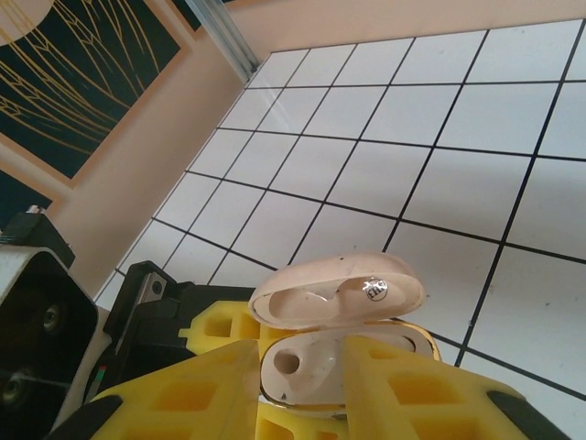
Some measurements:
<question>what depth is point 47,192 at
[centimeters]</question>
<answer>55.7</answer>
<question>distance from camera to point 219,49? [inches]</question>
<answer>28.5</answer>
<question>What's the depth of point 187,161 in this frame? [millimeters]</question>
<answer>657</answer>
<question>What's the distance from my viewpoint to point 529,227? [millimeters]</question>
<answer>316</answer>
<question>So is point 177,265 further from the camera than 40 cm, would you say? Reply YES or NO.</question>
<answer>YES</answer>
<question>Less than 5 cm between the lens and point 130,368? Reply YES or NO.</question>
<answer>NO</answer>
